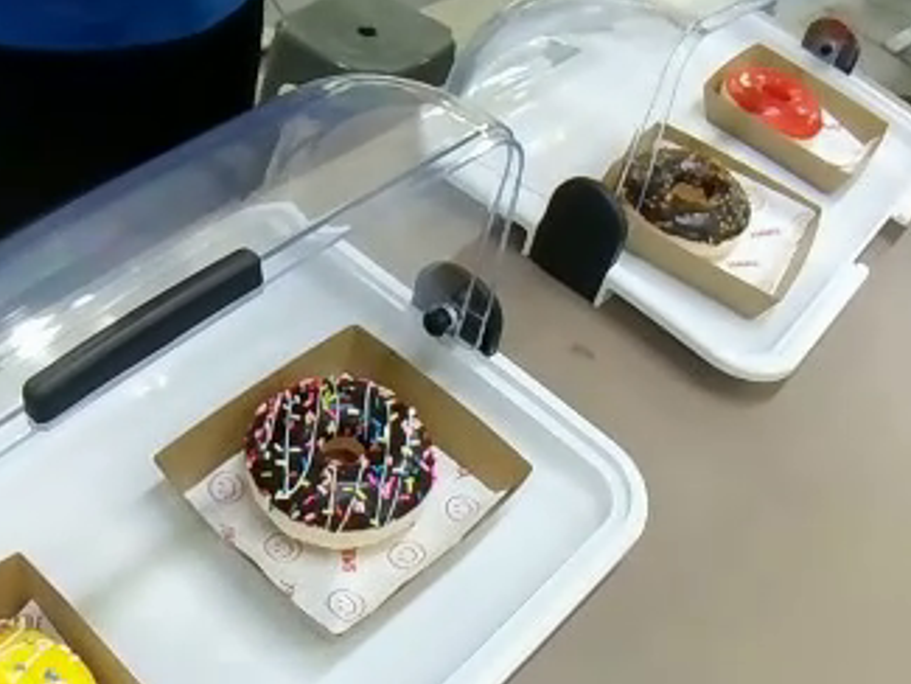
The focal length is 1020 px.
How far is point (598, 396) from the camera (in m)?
0.584
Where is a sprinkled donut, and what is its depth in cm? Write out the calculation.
Pixel: (337, 452)
Opposite edges: (248, 462), (433, 462)
Apparent size = 433 - 248 = 185 px
True size ≈ 8.9 cm
Depth = focal length · true size / apparent size = 1020 · 8.9 / 185 = 49.1 cm
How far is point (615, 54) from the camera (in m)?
0.553
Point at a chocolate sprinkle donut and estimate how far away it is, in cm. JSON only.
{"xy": [679, 189], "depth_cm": 65.9}
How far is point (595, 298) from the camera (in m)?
0.618
